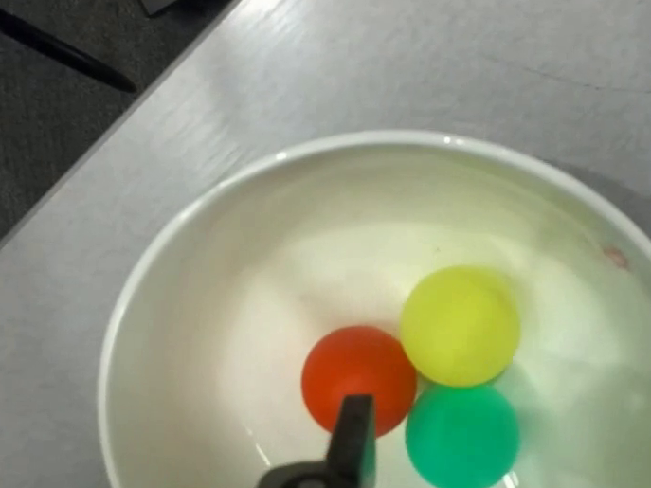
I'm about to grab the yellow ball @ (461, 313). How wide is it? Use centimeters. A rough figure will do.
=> 4 cm
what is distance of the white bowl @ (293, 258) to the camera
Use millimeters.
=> 236 mm
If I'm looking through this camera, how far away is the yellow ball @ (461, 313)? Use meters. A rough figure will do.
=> 0.22 m
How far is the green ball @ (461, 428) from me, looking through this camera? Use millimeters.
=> 234 mm
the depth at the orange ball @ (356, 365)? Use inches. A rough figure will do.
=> 9 in
